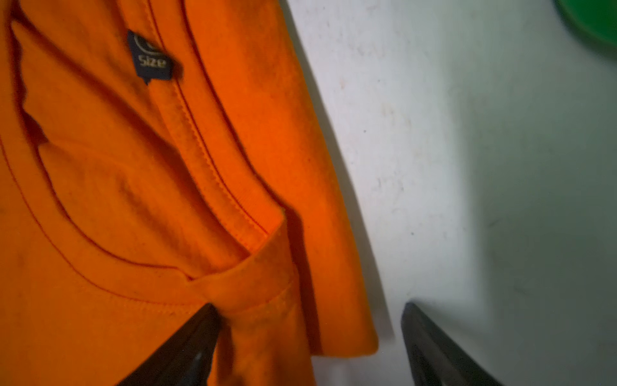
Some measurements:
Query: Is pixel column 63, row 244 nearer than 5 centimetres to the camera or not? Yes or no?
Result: No
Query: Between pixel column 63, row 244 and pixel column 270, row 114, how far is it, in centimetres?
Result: 11.0 centimetres
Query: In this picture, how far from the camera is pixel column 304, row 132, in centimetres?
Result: 7.9 centimetres
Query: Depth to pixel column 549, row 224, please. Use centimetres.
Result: 8.0 centimetres
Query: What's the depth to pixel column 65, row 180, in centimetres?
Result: 9.3 centimetres
